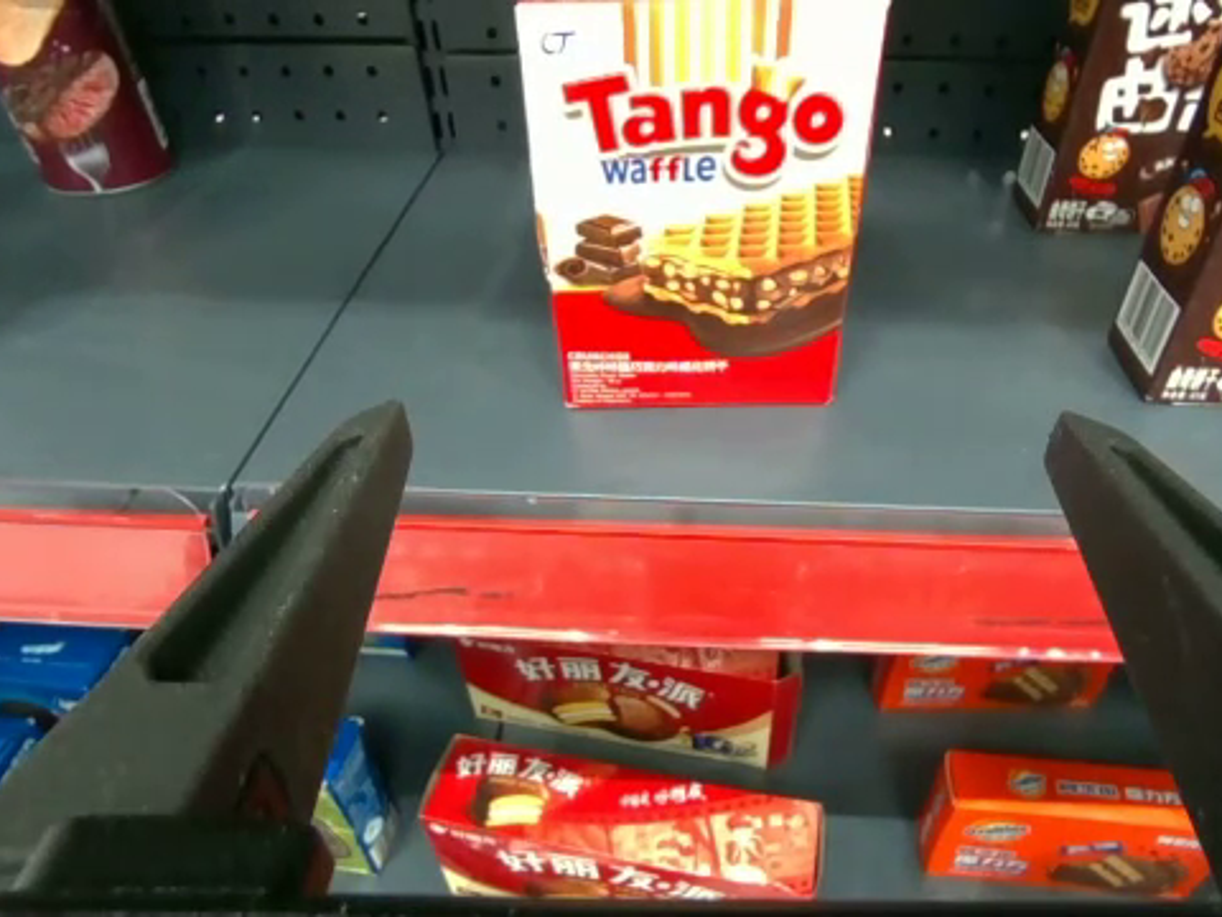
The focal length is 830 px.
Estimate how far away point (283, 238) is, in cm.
38.3
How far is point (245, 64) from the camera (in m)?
0.446
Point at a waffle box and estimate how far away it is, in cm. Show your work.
Position in the image: (706, 207)
Edge pixels: (535, 205), (861, 205)
Size in pixels = 861 − 535 = 326 px
Real size ≈ 9.5 cm
Depth = focal length × real size / size in pixels = 830 × 9.5 / 326 = 24.2 cm
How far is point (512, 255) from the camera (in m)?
0.370
